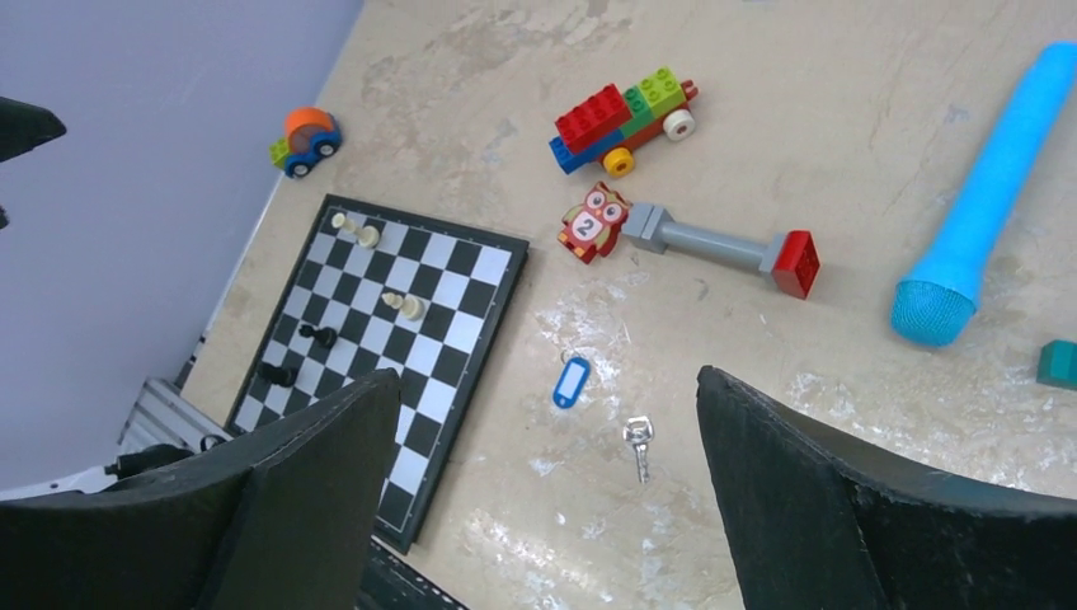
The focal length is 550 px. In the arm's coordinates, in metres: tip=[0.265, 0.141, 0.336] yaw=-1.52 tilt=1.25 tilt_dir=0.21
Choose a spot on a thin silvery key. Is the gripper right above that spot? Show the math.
Thin silvery key: at (638, 428)
Going straight down, the gripper lands at: (733, 498)
Error right in the image ~ -0.069 m
Error up in the image ~ 0.059 m
Image right, in the arm's axes = (cos(yaw), sin(yaw)) = (cos(-1.52), sin(-1.52)) = (0.051, -0.999)
Image up, in the arm's axes = (-sin(yaw), cos(yaw)) = (0.999, 0.051)
Move = error right * image right + error up * image up = -0.069 * (0.051, -0.999) + 0.059 * (0.999, 0.051) = (0.055, 0.072) m
Target = tip + move = (0.265, 0.141) + (0.055, 0.072) = (0.320, 0.213) m
Distance to move = sqrt(0.055**2 + 0.072**2) = 0.091 m
Lined up (within 0.02 m)? 0.091 >= 0.02, so no
